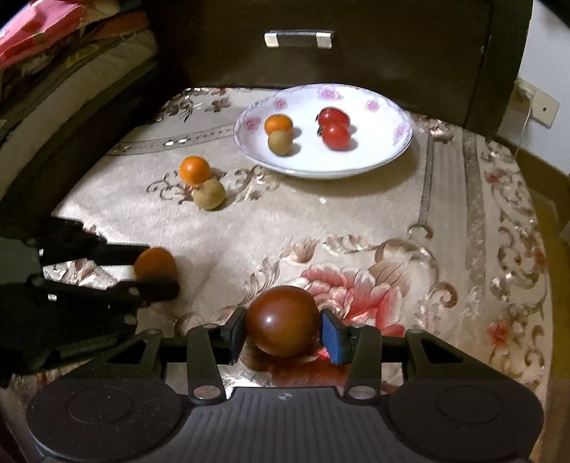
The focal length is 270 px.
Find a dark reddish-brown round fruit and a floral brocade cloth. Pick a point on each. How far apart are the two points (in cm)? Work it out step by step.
Dark reddish-brown round fruit: at (281, 319), depth ~ 12.3 cm
Floral brocade cloth: at (432, 242), depth ~ 18.7 cm
Difference across the image ~ 12.4 cm
Depth difference = 18.7 - 12.3 = 6.4 cm
Total distance = sqrt(difference across the image**2 + depth difference**2) = sqrt(12.4**2 + 6.4**2) = 14.0 cm
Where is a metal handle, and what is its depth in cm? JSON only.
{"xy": [276, 39], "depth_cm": 25.6}
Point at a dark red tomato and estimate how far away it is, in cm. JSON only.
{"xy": [335, 135], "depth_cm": 23.4}
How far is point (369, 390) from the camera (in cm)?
5.6
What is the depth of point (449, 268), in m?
0.173
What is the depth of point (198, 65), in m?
0.346
